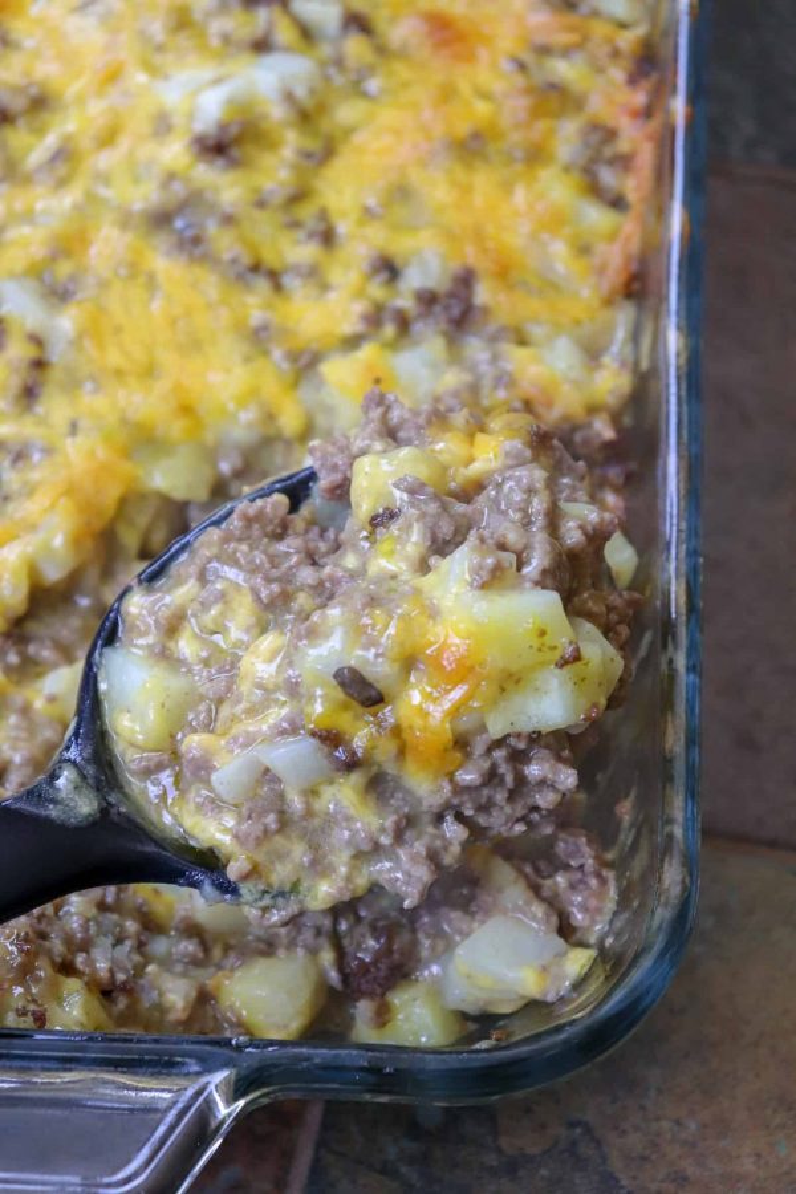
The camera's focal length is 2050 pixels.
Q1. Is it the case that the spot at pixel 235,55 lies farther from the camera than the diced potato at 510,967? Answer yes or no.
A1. yes

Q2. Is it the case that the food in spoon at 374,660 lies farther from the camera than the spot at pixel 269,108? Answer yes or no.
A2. no

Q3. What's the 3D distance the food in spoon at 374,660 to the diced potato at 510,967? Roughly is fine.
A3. 7 cm

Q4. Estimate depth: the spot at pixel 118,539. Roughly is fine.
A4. 44 cm

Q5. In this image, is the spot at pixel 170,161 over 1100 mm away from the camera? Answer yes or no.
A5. no

